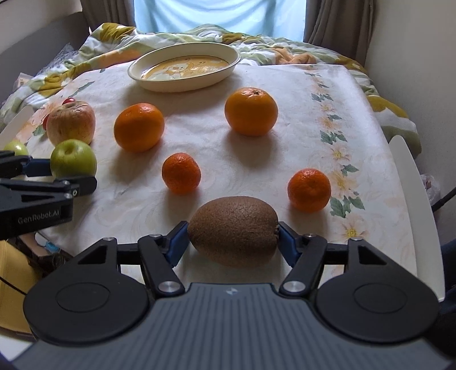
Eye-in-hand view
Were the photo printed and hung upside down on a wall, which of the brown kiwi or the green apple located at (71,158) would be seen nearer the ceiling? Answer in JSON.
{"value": "the brown kiwi"}

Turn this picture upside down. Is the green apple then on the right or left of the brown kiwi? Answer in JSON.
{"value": "right"}

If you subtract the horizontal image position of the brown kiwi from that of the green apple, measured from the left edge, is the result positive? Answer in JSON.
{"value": "no"}

